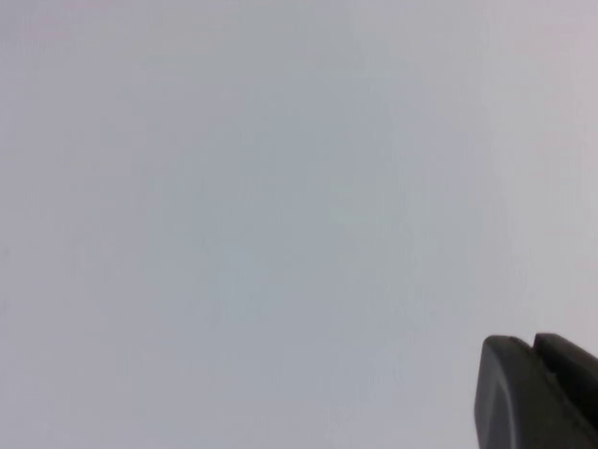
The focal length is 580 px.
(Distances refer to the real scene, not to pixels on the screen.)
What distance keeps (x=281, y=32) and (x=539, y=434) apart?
426 millimetres

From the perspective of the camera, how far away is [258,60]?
0.459 meters

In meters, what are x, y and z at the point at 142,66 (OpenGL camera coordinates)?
(-0.125, 0.126, -0.465)

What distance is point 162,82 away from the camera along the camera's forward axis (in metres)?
0.463

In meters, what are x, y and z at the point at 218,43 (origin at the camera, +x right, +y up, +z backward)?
(-0.064, 0.144, -0.462)

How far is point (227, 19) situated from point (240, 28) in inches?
0.51

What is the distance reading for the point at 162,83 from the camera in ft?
1.518

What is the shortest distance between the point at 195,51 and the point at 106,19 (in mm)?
77

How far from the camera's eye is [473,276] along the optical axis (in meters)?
0.441

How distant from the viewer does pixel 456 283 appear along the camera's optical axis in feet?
1.447

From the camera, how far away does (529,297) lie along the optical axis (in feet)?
1.433

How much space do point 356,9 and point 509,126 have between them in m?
0.150

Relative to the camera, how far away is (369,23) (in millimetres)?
456

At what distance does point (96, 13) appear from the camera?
470mm

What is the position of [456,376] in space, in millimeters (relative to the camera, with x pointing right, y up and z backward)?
(119, -115, -437)

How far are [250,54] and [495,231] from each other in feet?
0.770

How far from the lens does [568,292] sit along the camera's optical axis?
435mm
